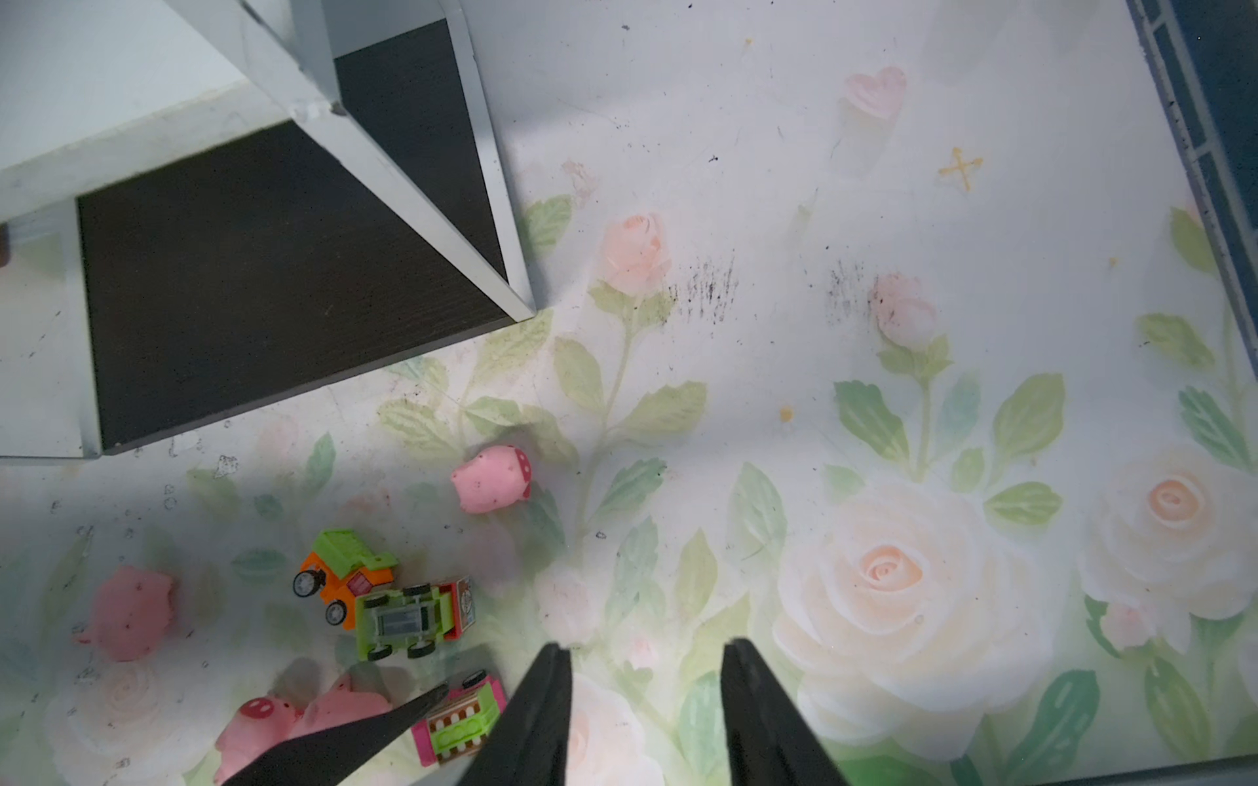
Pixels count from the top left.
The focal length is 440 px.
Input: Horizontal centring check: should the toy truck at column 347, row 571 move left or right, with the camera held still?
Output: Right.
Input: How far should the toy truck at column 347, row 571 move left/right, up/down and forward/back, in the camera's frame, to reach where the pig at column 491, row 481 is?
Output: Right by 8.0 cm; up by 4.6 cm; back by 0.2 cm.
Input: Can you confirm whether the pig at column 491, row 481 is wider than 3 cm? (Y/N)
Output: Y.
